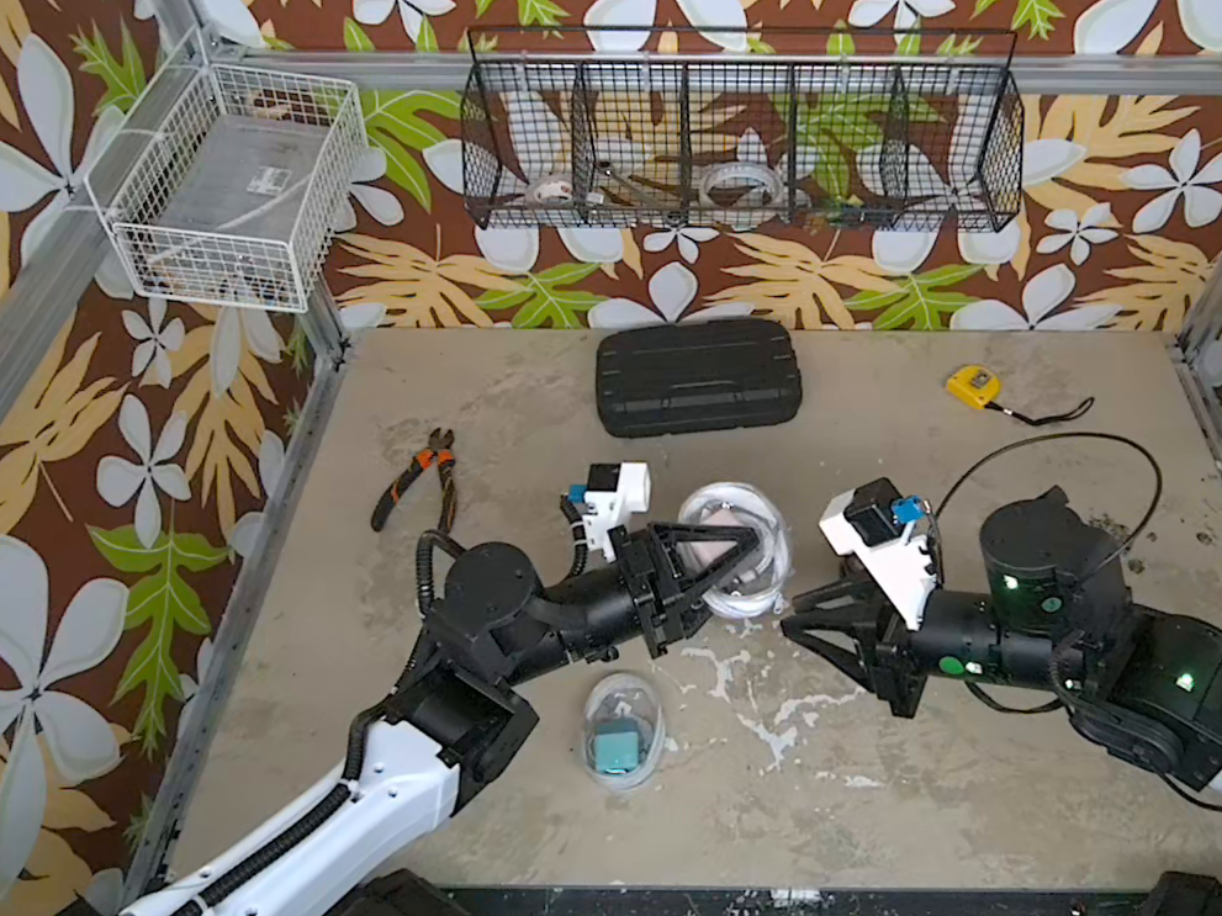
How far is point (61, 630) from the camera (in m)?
0.749
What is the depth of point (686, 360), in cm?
113.2
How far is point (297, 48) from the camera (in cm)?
94.8
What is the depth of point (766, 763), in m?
0.878
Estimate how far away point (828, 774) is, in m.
0.868
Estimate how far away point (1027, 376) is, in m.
1.201
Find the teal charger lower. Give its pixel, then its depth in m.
(617, 753), 0.852 m
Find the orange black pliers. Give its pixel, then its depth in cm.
(440, 454), 109.6 cm
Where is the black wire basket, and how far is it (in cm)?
(613, 127), 100.0 cm
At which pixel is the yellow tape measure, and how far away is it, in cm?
(975, 386), 116.0 cm
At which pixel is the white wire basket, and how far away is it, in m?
(226, 185), 0.867 m
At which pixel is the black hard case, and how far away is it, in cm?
(655, 377), 111.7 cm
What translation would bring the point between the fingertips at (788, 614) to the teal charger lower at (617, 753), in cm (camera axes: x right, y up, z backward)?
-14.6, -17.3, -20.0
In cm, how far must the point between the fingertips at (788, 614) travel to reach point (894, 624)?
10.7
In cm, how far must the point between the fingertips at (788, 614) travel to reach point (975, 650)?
14.3
